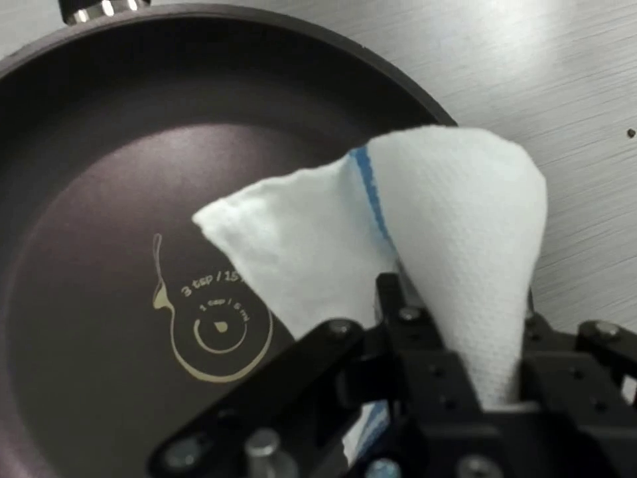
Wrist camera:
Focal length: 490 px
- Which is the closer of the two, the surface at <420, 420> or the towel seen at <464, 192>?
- the surface at <420, 420>
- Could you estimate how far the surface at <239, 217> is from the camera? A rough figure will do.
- approx. 19 cm
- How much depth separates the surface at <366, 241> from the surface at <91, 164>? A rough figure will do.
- approx. 11 cm
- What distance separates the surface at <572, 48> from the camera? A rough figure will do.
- approx. 31 cm
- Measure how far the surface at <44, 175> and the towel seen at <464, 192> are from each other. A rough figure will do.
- approx. 24 cm
